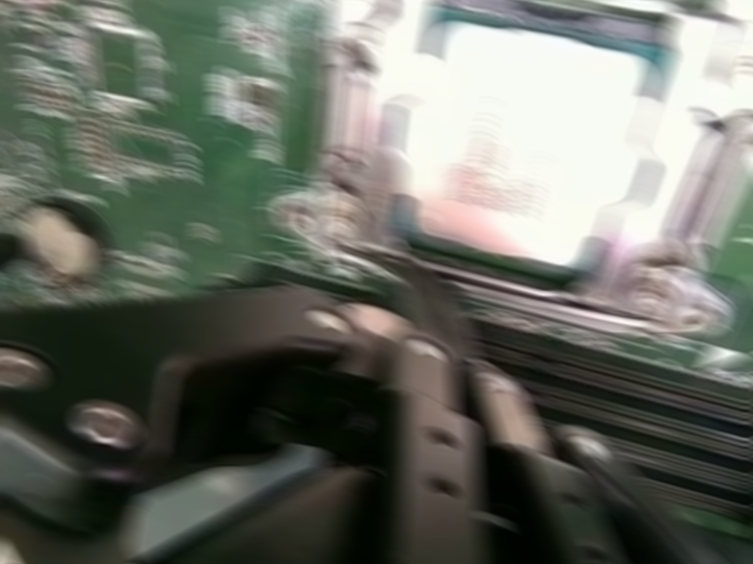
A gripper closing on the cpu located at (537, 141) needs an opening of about 4.7 cm.
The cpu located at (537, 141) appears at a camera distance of 12.7 cm.
